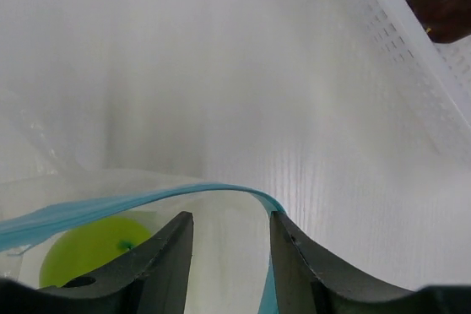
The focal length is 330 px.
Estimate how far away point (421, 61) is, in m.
0.194
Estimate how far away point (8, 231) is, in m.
0.261
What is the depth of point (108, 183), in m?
0.277
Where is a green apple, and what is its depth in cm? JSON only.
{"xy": [93, 244], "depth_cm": 26.6}
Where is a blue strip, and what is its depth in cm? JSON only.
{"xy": [31, 229], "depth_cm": 26.8}
